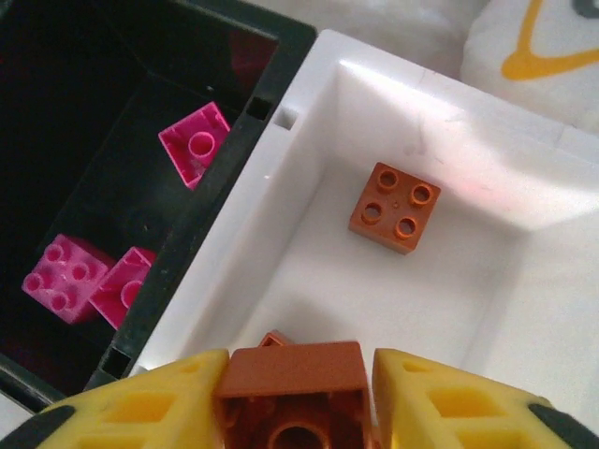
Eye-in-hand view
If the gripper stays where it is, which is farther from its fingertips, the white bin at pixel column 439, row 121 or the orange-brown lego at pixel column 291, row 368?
white bin

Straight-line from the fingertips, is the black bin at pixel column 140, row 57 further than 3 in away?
yes

